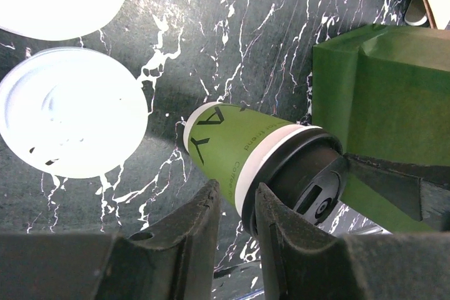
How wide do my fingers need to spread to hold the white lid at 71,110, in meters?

0.087

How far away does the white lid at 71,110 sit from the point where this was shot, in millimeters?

171

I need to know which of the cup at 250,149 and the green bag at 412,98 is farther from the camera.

green bag

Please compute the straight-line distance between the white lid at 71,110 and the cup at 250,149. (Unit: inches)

4.6

